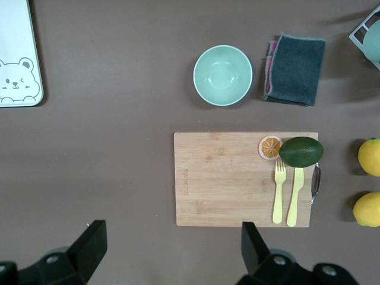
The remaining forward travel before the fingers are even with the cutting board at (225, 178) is 38.0 cm.
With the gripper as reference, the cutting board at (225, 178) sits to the right.
